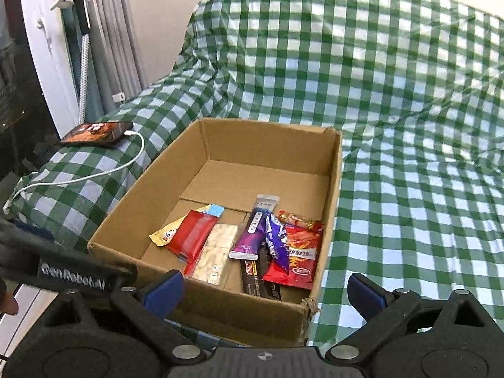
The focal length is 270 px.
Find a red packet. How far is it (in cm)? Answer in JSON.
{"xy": [189, 238], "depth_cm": 38.1}
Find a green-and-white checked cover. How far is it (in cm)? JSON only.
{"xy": [437, 92], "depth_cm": 57.4}
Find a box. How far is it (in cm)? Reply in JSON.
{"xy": [223, 162], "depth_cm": 56.6}
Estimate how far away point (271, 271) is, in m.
0.338
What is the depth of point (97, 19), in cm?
57.3
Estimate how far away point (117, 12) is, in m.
0.726
